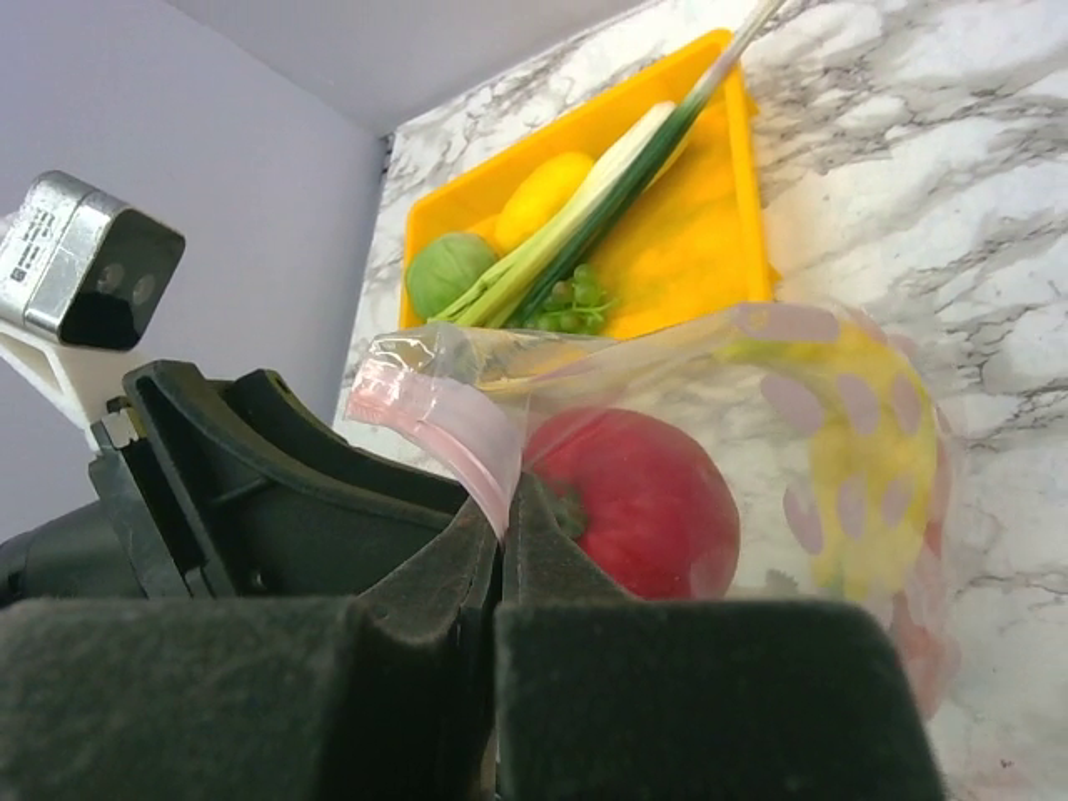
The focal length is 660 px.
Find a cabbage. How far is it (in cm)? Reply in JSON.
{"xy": [446, 267], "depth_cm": 60.5}
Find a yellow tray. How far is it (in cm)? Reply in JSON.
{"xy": [685, 257], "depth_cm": 53.4}
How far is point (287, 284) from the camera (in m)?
0.84
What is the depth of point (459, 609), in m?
0.08
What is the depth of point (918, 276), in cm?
41.6
